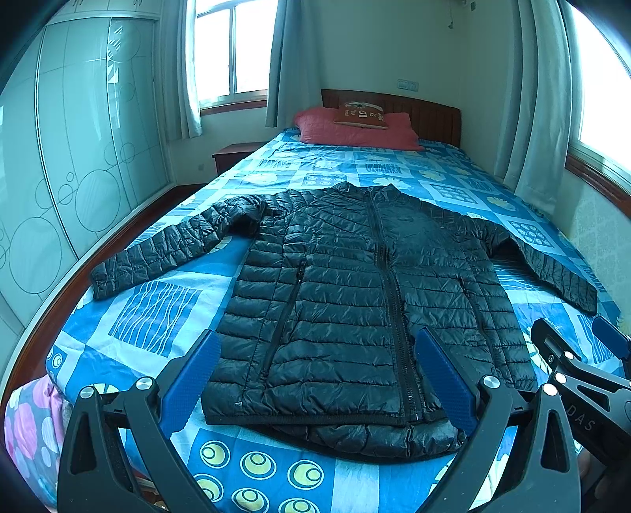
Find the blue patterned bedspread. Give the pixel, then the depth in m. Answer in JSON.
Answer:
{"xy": [158, 316], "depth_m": 0.343}

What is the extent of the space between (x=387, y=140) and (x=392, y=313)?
1408 millimetres

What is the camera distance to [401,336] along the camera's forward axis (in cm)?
31.6

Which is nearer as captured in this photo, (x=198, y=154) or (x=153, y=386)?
(x=153, y=386)

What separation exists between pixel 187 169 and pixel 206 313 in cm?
239.6

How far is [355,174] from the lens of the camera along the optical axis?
3.019ft

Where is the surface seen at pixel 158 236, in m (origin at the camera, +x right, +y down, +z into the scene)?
(-0.403, -0.070, 0.510)

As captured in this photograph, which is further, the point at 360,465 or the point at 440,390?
the point at 360,465

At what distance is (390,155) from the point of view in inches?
48.18

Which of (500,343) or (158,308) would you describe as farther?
(158,308)

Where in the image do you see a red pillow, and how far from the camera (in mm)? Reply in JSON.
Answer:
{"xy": [355, 130], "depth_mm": 1410}

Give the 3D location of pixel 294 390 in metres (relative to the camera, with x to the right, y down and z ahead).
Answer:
(-0.025, 0.133, 0.228)

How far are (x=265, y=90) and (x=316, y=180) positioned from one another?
1620mm

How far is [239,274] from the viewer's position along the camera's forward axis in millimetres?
410

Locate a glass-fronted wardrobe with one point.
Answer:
(79, 158)

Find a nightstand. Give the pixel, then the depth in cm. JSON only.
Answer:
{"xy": [233, 156], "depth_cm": 170.0}

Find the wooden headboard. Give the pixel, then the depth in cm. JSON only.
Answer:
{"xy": [430, 115], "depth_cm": 154.8}

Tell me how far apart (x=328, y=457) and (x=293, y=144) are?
5.226 feet

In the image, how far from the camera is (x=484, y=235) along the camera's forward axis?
20.83 inches

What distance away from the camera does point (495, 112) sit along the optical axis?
98.8 cm

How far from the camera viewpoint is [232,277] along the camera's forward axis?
0.43 metres

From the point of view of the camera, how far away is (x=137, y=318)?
1.095 ft

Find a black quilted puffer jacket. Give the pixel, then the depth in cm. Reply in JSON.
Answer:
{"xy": [355, 284], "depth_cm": 39.4}
